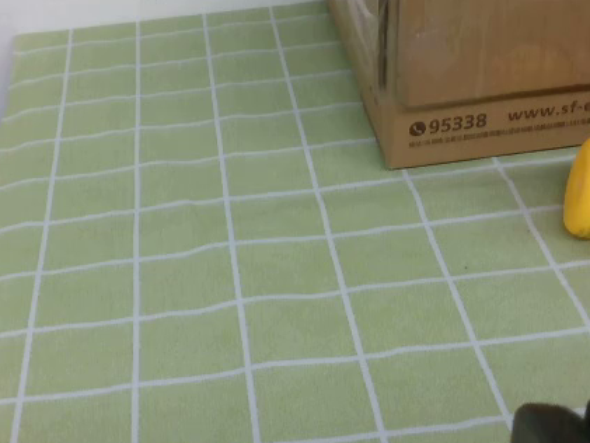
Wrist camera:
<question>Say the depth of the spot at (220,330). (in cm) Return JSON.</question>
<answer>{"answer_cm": 37.3}</answer>
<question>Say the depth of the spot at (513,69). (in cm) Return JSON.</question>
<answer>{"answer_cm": 42.9}</answer>
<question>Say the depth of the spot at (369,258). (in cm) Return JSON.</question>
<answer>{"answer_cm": 40.8}</answer>
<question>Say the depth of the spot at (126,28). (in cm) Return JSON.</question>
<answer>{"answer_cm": 61.5}</answer>
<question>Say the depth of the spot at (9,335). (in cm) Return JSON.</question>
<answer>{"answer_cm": 37.7}</answer>
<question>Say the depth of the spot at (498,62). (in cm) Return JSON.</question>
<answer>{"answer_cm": 42.5}</answer>
